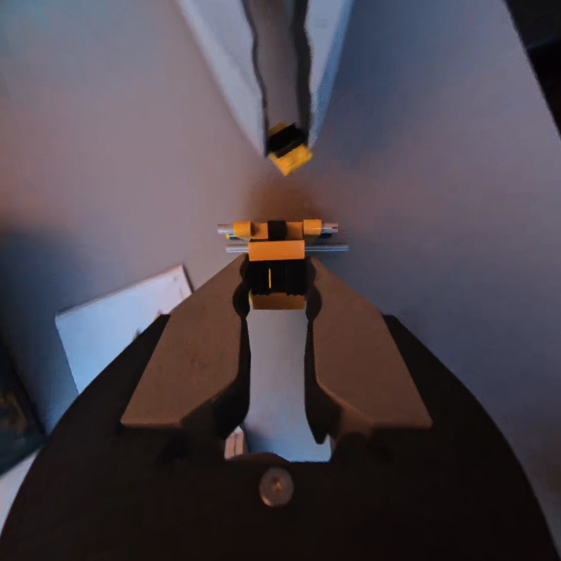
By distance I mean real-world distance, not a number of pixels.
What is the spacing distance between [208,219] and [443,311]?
0.164 m

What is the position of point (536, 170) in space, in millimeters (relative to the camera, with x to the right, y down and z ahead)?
(153, -66, 175)

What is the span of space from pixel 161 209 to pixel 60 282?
0.092 meters

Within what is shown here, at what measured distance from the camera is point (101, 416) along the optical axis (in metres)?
0.064

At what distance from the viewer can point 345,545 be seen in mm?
43

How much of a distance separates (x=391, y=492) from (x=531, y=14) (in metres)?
0.332

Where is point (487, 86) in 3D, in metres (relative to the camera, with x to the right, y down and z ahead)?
(0.124, -0.117, 0.176)

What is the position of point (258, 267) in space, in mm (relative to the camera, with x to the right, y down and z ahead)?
(-10, -6, 130)

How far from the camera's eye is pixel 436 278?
18.3 cm

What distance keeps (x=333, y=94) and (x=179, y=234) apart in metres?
0.135

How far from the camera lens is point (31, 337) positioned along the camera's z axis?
21.0 cm

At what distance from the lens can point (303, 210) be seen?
0.621 feet

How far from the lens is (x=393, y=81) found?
0.181 metres

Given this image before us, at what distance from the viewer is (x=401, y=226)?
18.4cm

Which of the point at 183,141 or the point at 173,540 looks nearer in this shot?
the point at 173,540

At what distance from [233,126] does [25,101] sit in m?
0.151

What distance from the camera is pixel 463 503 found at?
0.051 m

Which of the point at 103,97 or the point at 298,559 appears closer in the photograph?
the point at 298,559

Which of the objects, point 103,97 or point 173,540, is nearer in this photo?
point 173,540

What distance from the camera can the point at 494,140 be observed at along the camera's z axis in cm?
17.7

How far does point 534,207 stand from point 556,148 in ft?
0.116
